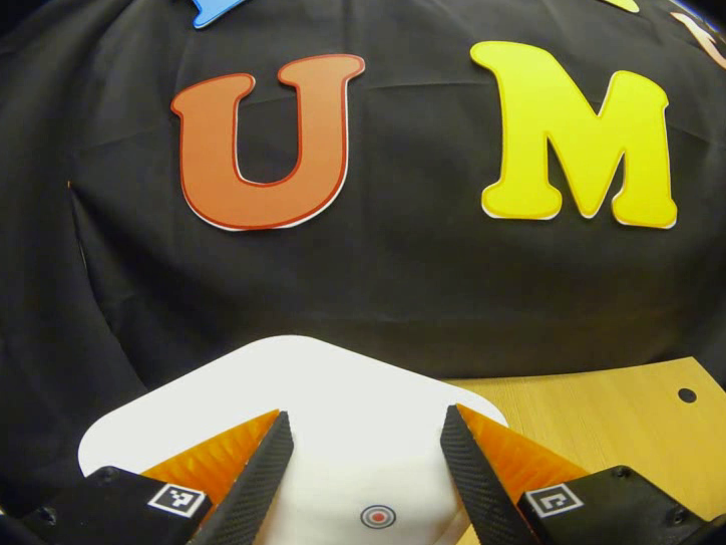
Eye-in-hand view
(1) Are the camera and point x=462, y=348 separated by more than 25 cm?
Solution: yes
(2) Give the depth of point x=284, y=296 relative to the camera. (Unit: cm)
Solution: 46.5 cm
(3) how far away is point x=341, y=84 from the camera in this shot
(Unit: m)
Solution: 0.356 m
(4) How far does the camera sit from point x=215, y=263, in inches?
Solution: 18.1 in
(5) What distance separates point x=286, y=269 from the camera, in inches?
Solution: 17.6 in
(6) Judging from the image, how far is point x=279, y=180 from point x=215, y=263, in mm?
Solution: 178 mm
